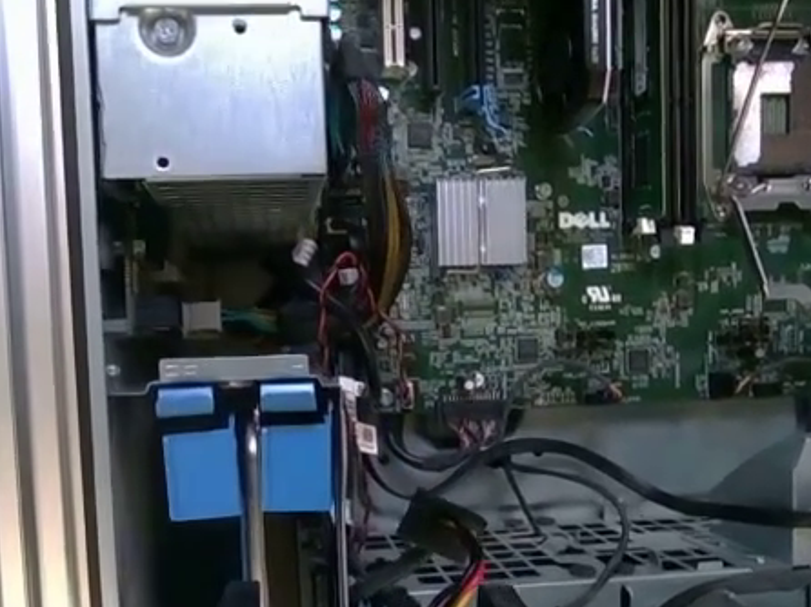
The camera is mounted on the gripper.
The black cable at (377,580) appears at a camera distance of 0.24 meters.
